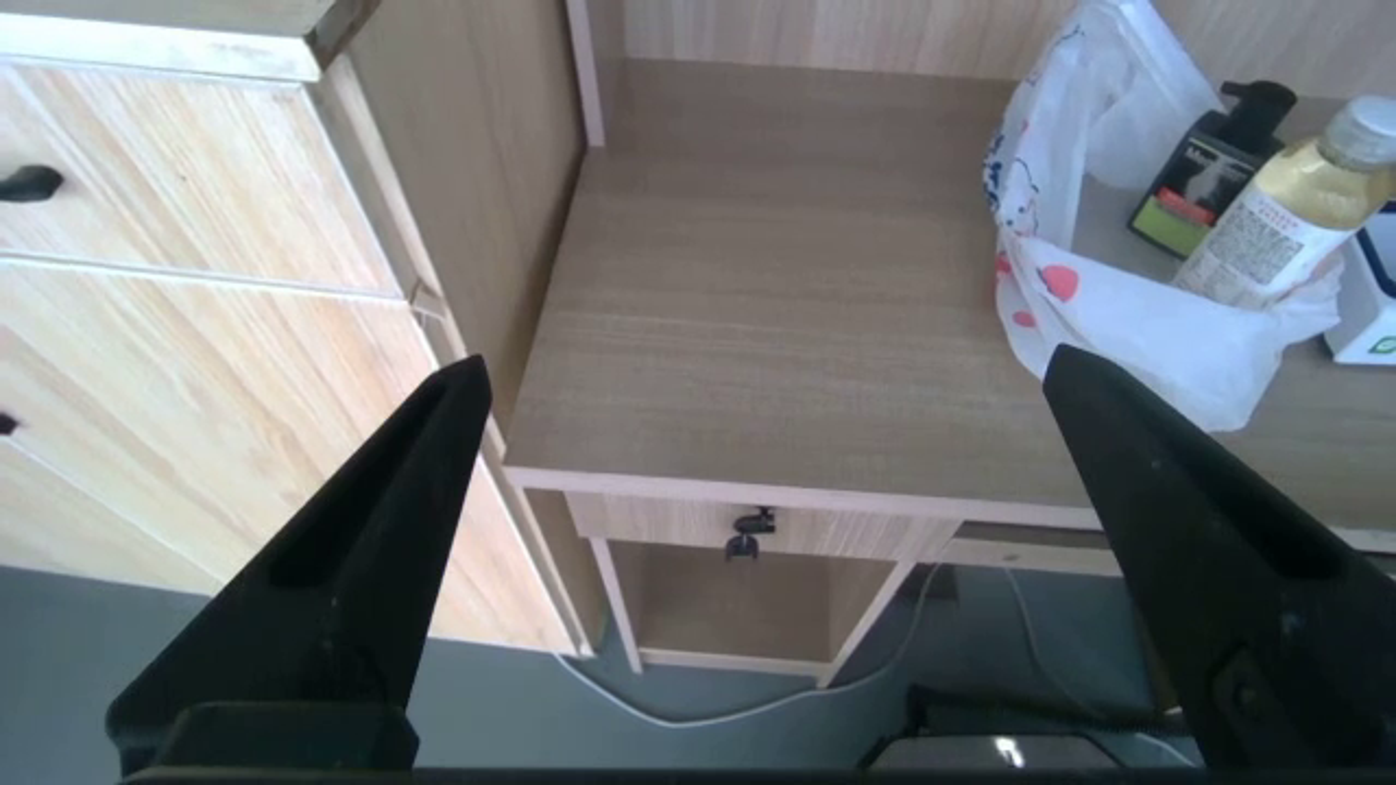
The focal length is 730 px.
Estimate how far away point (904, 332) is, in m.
0.522
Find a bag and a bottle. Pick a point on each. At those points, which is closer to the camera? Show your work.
Bag: pixel (1113, 97), depth ≈ 58.3 cm
Bottle: pixel (1316, 192), depth ≈ 41.1 cm
Comparison: 41.1 < 58.3
Closer: bottle
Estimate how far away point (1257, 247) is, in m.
0.444
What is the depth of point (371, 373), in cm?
45.8
